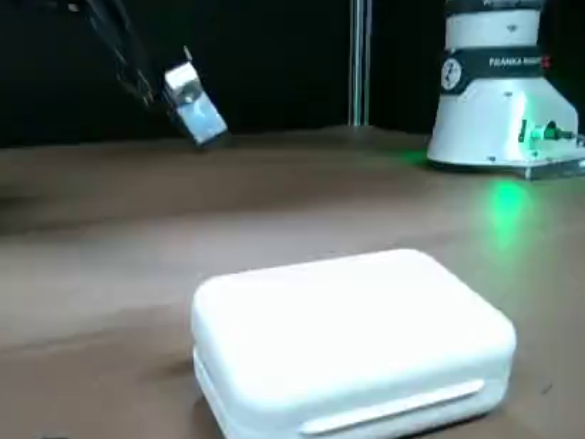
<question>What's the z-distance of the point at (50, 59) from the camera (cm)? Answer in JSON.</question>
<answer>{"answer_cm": 114.8}</answer>
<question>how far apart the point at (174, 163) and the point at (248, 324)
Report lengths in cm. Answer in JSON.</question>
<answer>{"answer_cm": 69.9}</answer>
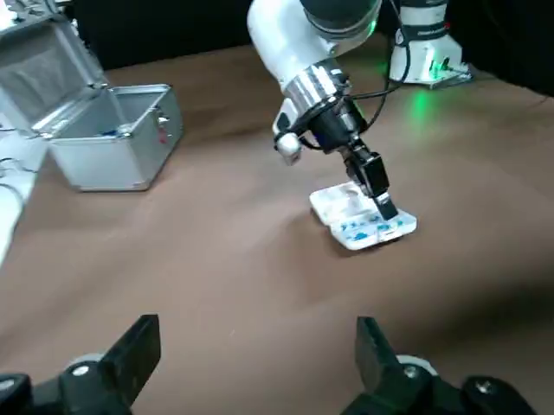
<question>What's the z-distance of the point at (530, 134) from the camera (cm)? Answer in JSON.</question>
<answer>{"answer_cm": 67.9}</answer>
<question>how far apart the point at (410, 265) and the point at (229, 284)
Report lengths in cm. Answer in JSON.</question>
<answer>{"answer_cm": 24.9}</answer>
